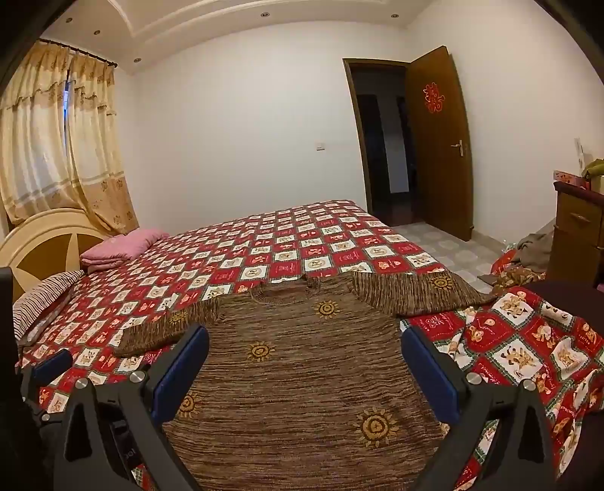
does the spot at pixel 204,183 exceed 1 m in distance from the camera yep
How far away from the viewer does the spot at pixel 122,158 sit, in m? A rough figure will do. 1.6
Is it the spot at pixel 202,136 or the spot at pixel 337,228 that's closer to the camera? spot at pixel 337,228
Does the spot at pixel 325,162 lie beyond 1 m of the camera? yep
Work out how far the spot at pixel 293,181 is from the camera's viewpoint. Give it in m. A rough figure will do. 2.3
